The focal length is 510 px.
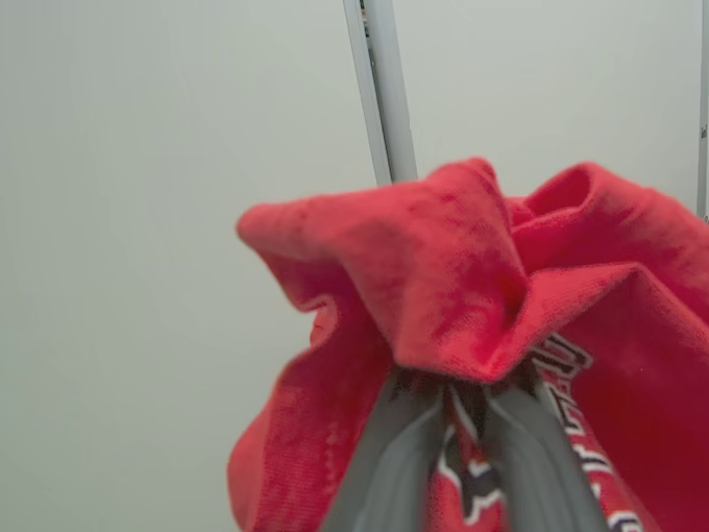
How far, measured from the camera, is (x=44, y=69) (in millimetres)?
551

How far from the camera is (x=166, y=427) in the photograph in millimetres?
655

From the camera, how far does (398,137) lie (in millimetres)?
778

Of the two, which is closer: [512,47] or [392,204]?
[392,204]

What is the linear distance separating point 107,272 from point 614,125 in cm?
101.6

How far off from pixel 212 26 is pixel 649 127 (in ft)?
3.388

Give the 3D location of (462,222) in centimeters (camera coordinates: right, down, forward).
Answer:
(1.7, -0.7, 8.0)

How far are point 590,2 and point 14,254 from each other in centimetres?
102.5

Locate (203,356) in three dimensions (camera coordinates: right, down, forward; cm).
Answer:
(-17.7, 11.1, 66.8)

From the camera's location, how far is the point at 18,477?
583 mm

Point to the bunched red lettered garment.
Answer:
[664,367]

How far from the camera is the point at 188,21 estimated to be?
0.608 metres

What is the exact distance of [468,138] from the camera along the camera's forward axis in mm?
844

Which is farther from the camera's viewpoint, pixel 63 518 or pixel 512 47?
pixel 512 47

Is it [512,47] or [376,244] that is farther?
[512,47]

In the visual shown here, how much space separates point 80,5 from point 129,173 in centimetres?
16.2

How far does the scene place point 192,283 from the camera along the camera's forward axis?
0.649m

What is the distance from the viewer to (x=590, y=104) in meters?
1.008
